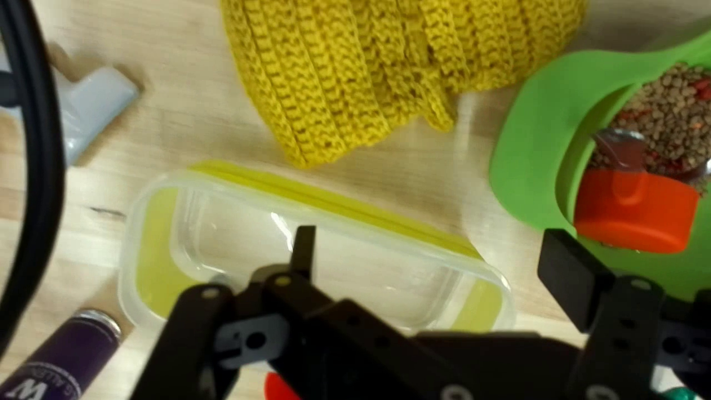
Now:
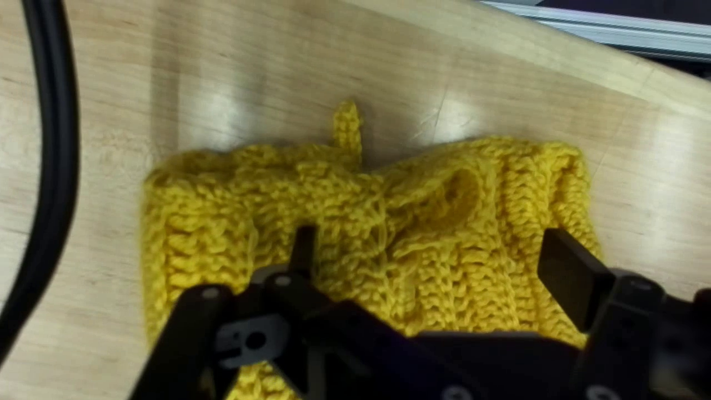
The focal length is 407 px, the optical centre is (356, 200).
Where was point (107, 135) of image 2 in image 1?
out of view
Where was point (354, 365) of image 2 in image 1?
on the gripper
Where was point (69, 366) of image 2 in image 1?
[170, 33]
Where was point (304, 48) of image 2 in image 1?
out of view
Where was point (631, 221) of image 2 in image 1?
out of view
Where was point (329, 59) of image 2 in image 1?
out of view
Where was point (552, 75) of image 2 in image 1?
out of view
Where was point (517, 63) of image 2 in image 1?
out of view
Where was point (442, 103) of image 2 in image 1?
out of view
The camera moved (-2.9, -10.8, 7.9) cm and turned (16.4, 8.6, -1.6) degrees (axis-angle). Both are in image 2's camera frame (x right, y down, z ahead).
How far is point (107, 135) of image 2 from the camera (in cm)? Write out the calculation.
In image 1: out of view, so can't triangulate
Depth ≈ 17.2 cm
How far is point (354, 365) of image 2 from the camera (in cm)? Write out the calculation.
In image 1: it moves with the camera, so can't triangulate
Depth ≈ 8.2 cm
